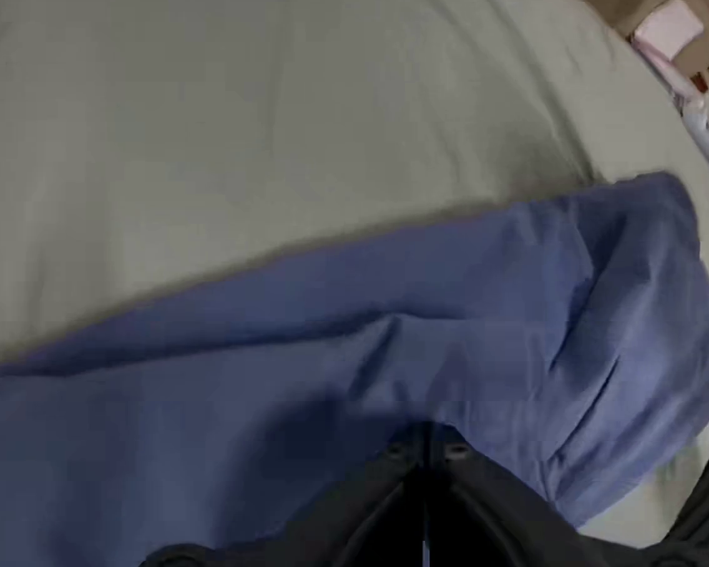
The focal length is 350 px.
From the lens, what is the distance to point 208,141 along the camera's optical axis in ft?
0.483

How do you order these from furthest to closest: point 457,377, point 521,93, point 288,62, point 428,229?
point 521,93
point 288,62
point 428,229
point 457,377

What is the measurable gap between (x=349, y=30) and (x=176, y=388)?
0.226 metres

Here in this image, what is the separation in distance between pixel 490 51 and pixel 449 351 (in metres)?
0.246

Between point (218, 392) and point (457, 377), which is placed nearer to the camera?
point (218, 392)

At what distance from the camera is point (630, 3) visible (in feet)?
1.282

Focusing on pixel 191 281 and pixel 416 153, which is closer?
pixel 191 281

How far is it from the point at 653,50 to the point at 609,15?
0.506 feet

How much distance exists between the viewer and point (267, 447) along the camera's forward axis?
108 millimetres

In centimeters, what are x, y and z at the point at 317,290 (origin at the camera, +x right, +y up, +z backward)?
(-1.4, -0.3, -13.4)

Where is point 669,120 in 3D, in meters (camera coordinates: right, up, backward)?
(0.433, 0.241, -0.328)

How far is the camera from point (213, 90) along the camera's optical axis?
0.158 metres

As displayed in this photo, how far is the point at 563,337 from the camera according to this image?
0.144m

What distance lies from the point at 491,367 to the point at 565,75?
0.299 m

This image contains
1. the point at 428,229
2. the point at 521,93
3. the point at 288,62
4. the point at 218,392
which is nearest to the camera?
the point at 218,392

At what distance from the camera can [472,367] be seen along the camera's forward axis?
132 mm

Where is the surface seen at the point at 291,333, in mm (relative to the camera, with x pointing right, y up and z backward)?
(-23, -18, -126)

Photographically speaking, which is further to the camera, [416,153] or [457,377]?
[416,153]

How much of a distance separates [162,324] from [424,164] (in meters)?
0.137

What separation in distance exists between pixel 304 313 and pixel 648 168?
1.096ft

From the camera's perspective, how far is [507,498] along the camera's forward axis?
6.0 centimetres

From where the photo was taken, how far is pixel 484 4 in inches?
10.64

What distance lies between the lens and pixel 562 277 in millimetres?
150
